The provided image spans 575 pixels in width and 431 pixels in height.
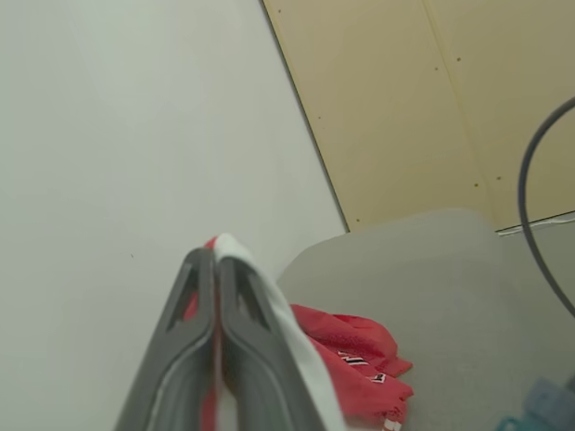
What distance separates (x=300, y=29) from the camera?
1.471 meters

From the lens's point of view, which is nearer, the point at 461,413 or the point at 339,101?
the point at 461,413

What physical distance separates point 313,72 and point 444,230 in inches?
28.49

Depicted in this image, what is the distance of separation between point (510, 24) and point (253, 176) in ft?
2.823

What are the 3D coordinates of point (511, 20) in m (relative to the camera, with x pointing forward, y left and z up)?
(1.353, -0.636, 0.556)

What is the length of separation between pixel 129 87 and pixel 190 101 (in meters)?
0.198

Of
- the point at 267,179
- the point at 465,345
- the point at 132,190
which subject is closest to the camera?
the point at 465,345

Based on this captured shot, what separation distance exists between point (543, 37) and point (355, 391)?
1289mm

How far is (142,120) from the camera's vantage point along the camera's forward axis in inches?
33.97

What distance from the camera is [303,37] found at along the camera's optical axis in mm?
1473

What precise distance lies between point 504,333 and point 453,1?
110.5cm

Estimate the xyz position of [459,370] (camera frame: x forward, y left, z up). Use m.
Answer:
(0.566, -0.199, -0.181)

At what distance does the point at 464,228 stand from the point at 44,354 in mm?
833

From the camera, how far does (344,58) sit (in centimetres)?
147.1

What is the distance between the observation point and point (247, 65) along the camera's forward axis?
4.520 ft

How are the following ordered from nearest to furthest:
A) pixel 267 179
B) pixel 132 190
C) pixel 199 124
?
1. pixel 132 190
2. pixel 199 124
3. pixel 267 179

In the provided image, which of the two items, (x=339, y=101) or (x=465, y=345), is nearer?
(x=465, y=345)

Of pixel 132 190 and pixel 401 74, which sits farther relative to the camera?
pixel 401 74

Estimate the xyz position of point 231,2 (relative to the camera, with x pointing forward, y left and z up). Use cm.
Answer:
(137.0, 17.1, 66.0)

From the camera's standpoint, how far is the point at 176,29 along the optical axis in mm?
1056

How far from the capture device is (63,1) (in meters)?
0.734

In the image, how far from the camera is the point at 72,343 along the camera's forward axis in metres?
0.622

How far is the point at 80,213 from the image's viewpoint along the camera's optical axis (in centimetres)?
68.0
